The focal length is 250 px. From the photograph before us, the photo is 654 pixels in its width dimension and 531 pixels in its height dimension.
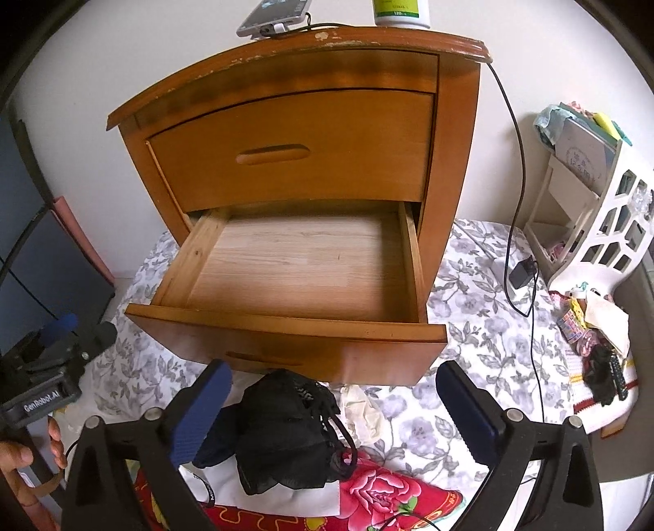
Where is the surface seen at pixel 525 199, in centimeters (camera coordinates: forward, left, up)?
(58.0, -61.1, 27.5)

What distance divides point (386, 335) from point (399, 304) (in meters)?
0.135

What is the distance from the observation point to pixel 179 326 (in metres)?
0.238

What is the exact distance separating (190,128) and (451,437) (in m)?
0.617

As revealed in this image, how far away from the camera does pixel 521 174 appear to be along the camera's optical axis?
0.522 metres

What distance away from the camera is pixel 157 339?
29.3 cm

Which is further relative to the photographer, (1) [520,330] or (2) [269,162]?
(1) [520,330]

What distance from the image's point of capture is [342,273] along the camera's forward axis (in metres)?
0.371

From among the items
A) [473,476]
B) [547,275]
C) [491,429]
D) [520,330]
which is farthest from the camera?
[547,275]

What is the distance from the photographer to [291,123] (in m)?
0.237

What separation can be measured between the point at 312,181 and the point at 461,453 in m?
0.494

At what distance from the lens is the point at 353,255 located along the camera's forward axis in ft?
1.283

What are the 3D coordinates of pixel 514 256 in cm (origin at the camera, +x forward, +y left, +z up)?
(56.5, -51.5, 8.6)

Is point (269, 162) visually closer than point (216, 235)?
Yes

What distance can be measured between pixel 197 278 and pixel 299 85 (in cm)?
33.8

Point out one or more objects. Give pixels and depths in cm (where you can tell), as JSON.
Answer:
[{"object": "open empty wooden drawer", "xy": [294, 266], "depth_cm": 38.7}, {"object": "black mesh garment", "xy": [285, 433]}]

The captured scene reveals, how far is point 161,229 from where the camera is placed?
908 mm

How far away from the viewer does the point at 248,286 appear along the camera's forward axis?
14.62 inches
